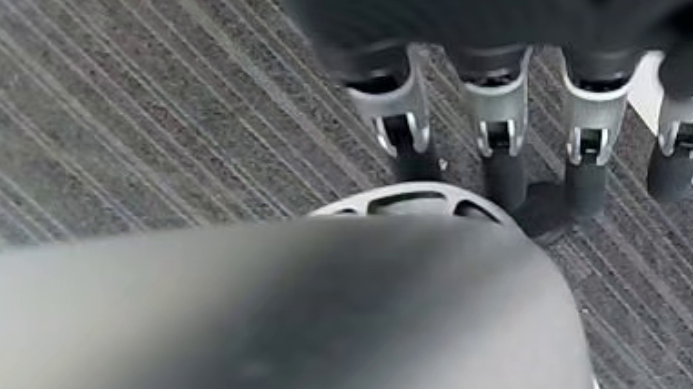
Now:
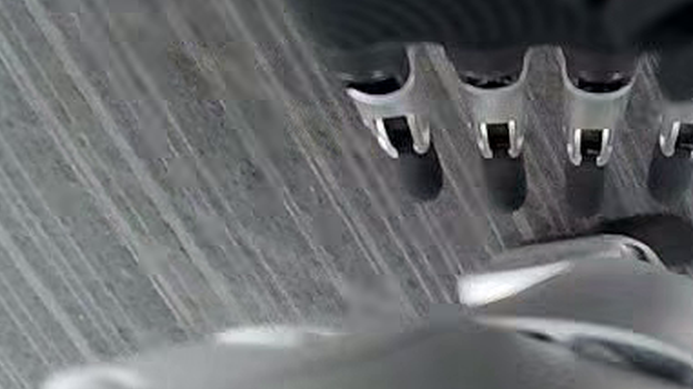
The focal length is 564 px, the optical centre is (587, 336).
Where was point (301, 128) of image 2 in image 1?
[175, 196]
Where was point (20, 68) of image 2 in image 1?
out of view
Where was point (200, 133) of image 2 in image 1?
[87, 227]
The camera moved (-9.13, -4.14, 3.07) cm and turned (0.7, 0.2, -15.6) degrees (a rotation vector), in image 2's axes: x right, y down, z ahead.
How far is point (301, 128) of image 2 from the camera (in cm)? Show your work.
In image 1: (175, 196)
Lens distortion: small
With the camera's turn undone = (175, 196) rotated by (-0.7, -0.2, 15.6) degrees = (226, 97)
Shift in x = 226 − 301 = -75 px
Pixels from centre = 226 − 587 = -361 px
Depth = (focal length × move right − pixels from centre × move ahead) ÷ shift = (564 × (-9.13) − (-361) × 3.07) ÷ (-75) = (-5149.32 − (-1108.27)) ÷ (-75) = -4041.05 ÷ (-75) = 53.9 cm
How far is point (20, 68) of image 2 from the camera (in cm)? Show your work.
In image 1: out of view, so can't triangulate
Estimated depth ≈ 52.7 cm
